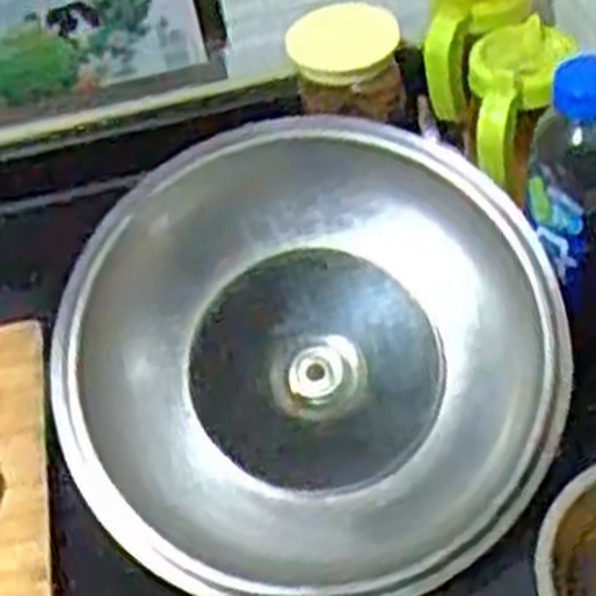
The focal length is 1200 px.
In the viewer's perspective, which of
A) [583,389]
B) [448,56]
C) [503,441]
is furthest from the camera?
[448,56]

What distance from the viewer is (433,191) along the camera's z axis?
72.9 centimetres

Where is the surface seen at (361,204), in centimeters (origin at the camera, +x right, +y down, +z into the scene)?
(4.0, -5.8, 74.4)

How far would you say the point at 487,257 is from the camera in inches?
28.34

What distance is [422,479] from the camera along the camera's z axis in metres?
0.71

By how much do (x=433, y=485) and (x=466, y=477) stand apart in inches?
0.83

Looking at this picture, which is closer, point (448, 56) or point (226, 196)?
point (226, 196)

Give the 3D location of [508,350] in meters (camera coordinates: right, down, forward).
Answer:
(0.126, 0.031, 0.711)

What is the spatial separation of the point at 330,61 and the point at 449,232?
0.23 meters

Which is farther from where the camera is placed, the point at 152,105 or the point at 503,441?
the point at 152,105

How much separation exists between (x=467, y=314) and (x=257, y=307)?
0.13 m

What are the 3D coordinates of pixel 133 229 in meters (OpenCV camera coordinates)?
(-0.101, -0.042, 0.749)

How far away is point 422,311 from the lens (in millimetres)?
738

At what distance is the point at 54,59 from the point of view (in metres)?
0.87

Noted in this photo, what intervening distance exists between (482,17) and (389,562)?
1.244ft

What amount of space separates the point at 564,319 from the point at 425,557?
0.554 feet

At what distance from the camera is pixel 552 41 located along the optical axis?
79.6 cm

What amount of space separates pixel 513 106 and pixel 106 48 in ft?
0.98

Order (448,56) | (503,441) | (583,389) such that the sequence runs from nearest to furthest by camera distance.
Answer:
(503,441) < (583,389) < (448,56)

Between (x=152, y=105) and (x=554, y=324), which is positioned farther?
(x=152, y=105)

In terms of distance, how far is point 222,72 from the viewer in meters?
0.91

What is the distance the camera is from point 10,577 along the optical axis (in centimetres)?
69.5

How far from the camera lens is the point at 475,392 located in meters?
0.72
